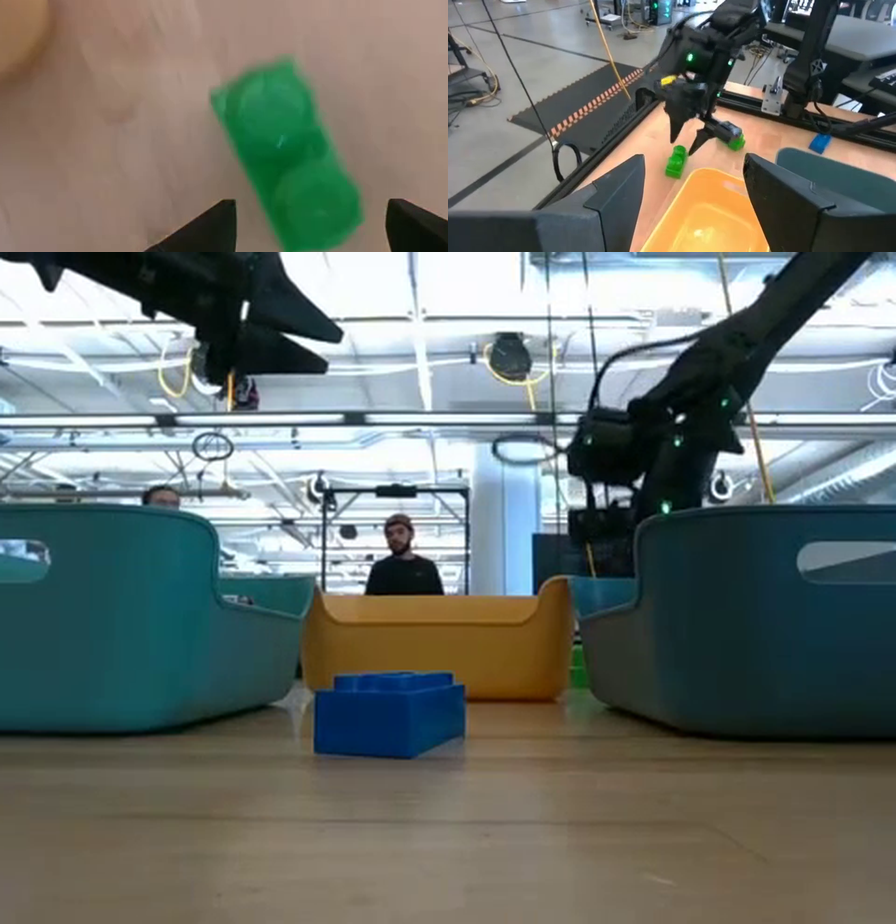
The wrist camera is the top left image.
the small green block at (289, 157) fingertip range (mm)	20
